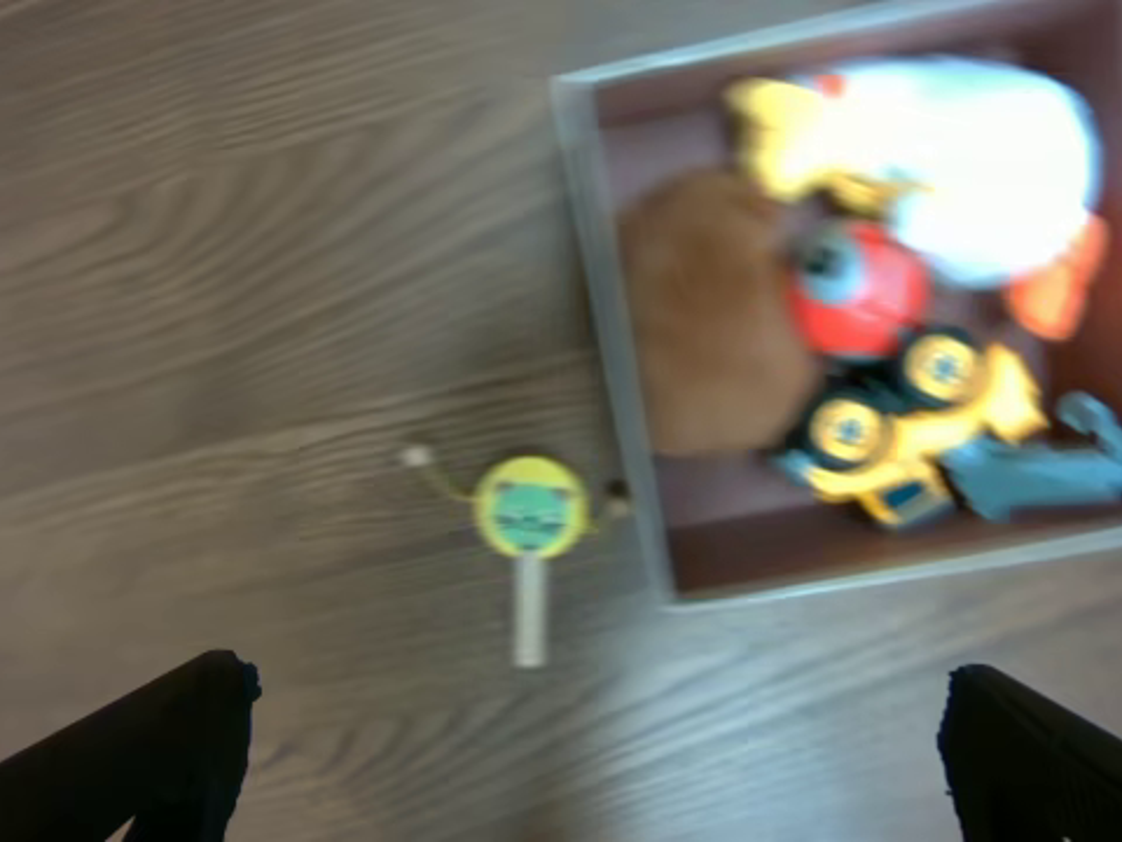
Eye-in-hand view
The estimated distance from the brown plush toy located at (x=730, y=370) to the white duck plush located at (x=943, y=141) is 11.6 cm.
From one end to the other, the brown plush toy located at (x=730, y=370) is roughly 10.7 cm.
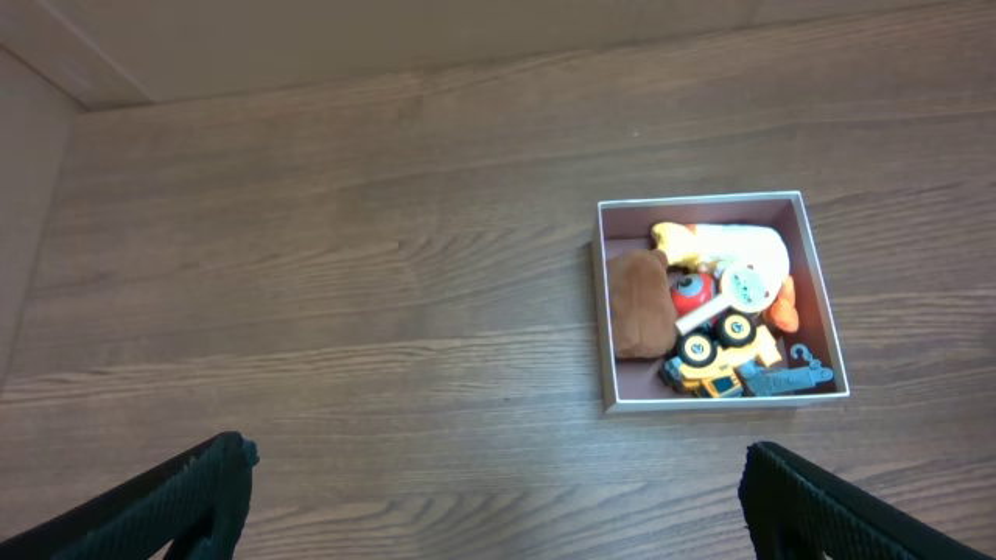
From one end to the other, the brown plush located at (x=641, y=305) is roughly 9.9 cm.
